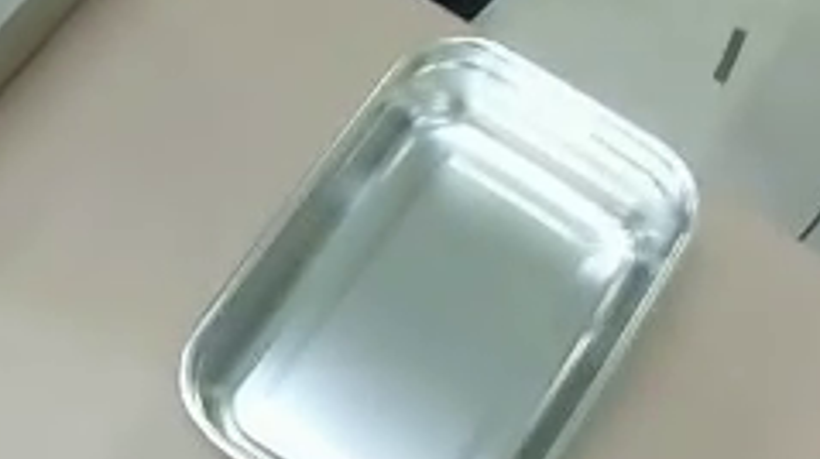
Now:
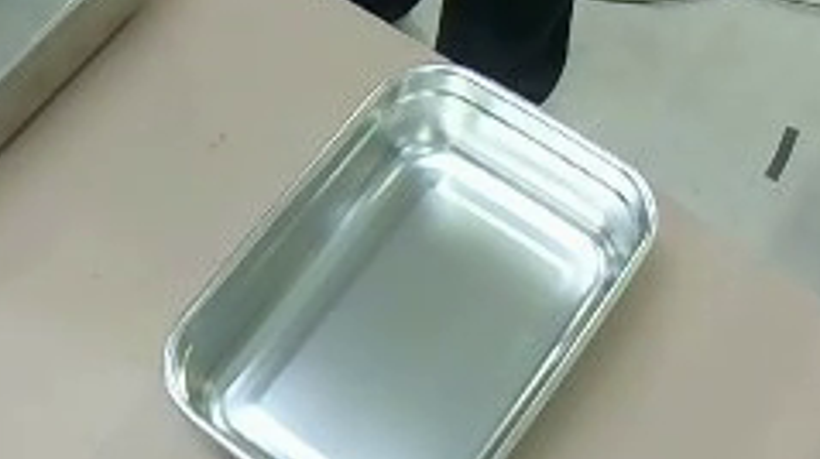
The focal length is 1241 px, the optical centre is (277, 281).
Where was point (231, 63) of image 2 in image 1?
[221, 21]
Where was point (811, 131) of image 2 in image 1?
[759, 33]
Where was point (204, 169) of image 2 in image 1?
[197, 142]
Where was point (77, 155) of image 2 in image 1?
[56, 128]
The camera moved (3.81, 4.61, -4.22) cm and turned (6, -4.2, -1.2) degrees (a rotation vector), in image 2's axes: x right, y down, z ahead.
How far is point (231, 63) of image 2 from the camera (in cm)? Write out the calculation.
Match in image 1: (221, 21)
Lens distortion: small
Without the rotation = (221, 21) rotated by (-6, 4.2, 1.2) degrees = (316, 154)
Shift in y = 154 - 63 = 91 px
Pixels from centre = 154 - 281 = -127 px
Depth = (focal length * move down - pixels from centre * move ahead) / shift = (1241 * 4.61 - (-127) * (-4.22)) / 91 = (5721.01 - 535.94) / 91 = 5185.07 / 91 = 57.0 cm
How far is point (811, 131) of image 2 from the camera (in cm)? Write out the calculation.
Match in image 1: (759, 33)
Lens distortion: too large to triangulate
Depth by eye ≈ 156.1 cm
